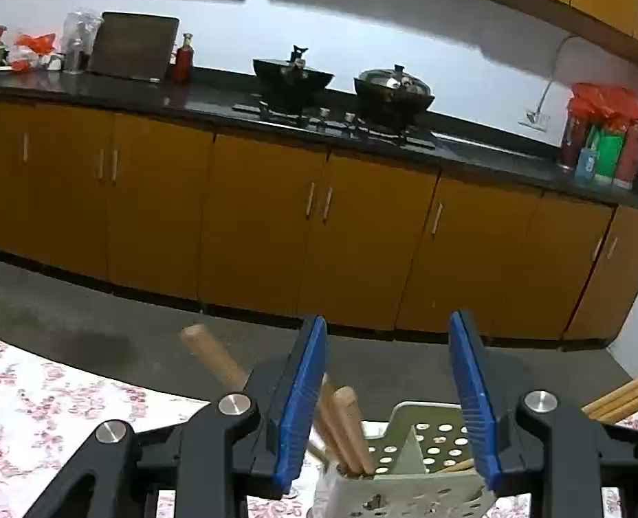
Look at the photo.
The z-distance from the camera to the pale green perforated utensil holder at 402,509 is 0.25 m.
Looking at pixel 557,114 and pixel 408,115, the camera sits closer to pixel 408,115.
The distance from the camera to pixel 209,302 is 1.57 m.
